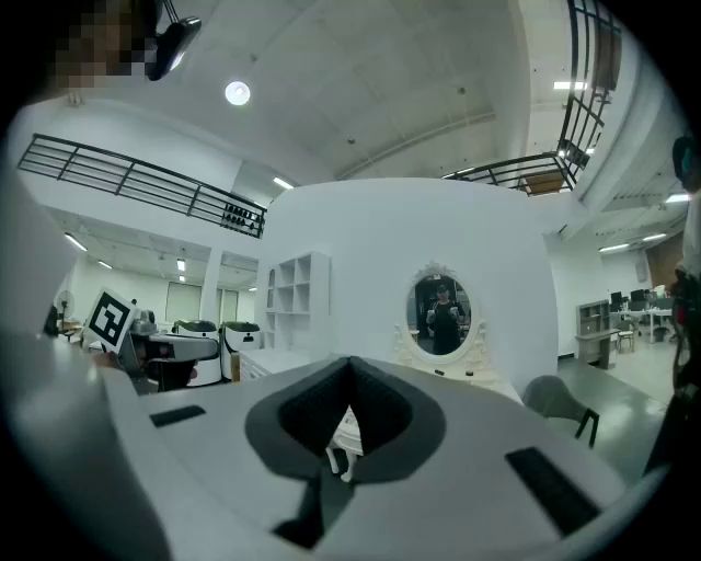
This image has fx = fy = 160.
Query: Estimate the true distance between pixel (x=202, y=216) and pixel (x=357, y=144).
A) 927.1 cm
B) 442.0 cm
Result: B)
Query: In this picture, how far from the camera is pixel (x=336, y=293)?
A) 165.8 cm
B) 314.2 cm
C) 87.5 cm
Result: A)
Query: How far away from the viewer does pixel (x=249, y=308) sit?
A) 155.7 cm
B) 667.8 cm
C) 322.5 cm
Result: B)
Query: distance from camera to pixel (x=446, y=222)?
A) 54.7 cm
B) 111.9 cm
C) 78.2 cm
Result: B)
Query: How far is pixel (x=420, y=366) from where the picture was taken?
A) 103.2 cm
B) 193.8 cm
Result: A)
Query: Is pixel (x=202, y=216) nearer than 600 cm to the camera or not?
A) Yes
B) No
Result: A)
